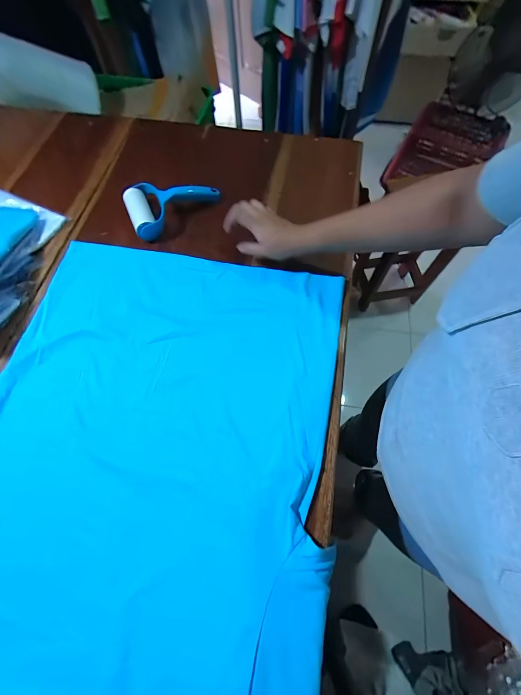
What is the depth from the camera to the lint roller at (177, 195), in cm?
59.5
